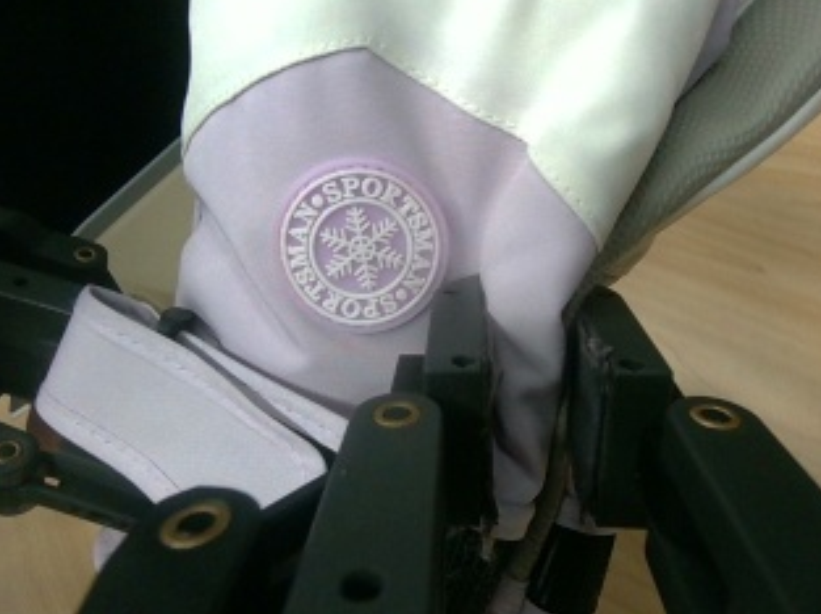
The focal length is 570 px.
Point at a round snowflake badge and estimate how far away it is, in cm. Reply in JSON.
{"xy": [363, 258], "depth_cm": 8.9}
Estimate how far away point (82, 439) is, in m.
0.111
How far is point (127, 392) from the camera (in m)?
0.111
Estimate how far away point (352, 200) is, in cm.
8.7
